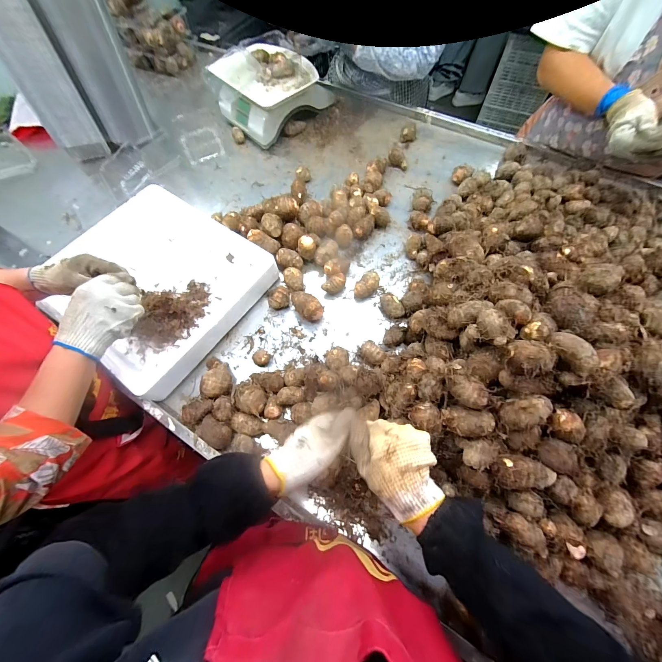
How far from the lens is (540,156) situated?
0.78 metres

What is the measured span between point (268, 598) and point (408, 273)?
0.61 meters

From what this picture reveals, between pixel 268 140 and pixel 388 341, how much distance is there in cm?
69.5

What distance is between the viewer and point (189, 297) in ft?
2.08

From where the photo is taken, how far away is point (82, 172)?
885 mm

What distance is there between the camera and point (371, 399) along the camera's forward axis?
19.25 inches

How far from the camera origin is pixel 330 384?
0.51m

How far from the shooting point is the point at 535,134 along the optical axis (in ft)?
2.56

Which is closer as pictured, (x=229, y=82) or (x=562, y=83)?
(x=562, y=83)

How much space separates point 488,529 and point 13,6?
51.92 inches

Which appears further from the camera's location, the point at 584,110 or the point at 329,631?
the point at 584,110

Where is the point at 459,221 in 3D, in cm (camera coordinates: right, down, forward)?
(28.9, -24.7, 64.1)

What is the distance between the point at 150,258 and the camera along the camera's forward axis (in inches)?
27.25

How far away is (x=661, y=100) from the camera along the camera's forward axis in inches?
23.06

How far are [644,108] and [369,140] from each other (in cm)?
58.5

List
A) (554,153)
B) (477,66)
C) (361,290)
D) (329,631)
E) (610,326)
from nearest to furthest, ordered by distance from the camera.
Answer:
(329,631) < (610,326) < (361,290) < (554,153) < (477,66)

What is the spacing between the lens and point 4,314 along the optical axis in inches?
17.05

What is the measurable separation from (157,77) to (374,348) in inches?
50.32

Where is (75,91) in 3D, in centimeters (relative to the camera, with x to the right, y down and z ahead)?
(-66.3, -62.0, 73.7)

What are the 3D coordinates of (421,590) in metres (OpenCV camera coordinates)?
(0.140, 0.398, 0.437)

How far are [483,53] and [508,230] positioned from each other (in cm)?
204.6

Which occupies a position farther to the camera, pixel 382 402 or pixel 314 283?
pixel 314 283

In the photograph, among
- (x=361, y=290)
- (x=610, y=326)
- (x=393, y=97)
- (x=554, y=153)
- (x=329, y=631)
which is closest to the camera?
(x=329, y=631)
